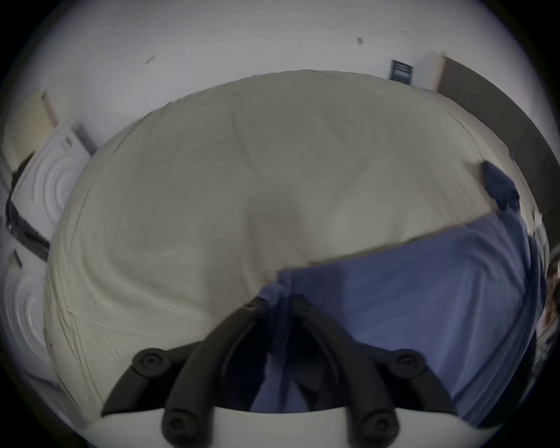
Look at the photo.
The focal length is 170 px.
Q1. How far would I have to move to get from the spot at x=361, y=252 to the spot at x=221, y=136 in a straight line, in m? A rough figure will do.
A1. 0.22 m

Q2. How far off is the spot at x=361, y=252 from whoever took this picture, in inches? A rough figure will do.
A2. 5 in

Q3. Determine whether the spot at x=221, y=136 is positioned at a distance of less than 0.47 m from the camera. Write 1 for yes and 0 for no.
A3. 1

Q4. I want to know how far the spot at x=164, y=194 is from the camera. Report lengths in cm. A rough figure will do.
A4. 16 cm

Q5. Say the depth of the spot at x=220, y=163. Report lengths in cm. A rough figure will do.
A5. 17 cm

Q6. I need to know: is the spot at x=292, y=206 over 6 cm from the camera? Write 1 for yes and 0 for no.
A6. 1

